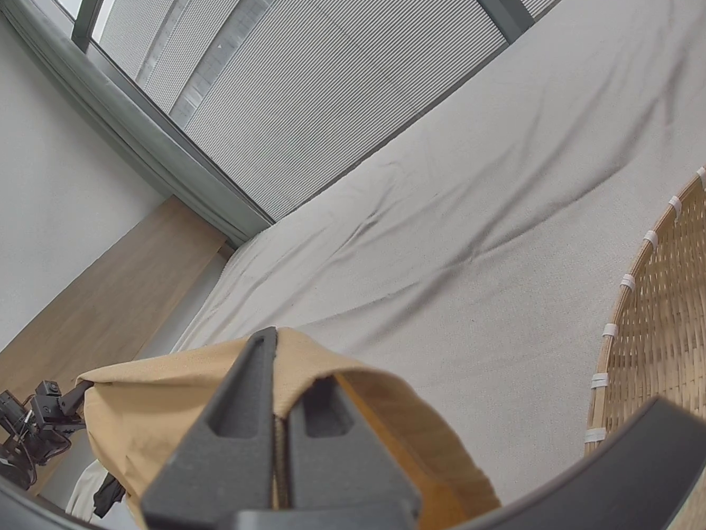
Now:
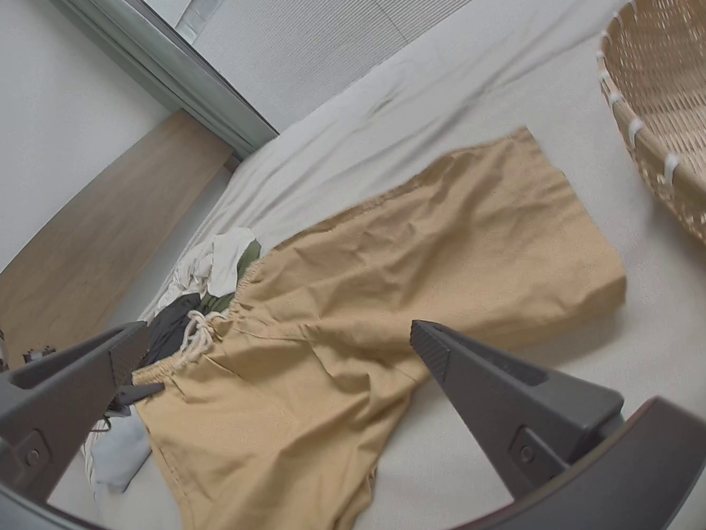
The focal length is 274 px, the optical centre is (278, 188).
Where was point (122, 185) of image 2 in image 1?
[111, 280]
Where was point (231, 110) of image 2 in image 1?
[223, 199]
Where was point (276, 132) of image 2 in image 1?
[271, 220]
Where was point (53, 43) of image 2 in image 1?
[48, 125]
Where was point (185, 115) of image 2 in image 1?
[178, 202]
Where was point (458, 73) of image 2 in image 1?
[447, 207]
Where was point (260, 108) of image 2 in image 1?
[253, 193]
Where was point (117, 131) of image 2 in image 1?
[108, 221]
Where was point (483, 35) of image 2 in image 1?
[478, 147]
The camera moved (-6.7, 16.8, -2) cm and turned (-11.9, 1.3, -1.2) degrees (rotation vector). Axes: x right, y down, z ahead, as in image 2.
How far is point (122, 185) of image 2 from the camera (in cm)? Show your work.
In image 1: (111, 280)
Lens distortion: too large to triangulate
Depth ≈ 106.7 cm
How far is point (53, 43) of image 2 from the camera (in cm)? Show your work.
In image 1: (48, 125)
Lens distortion: too large to triangulate
Depth ≈ 110.8 cm
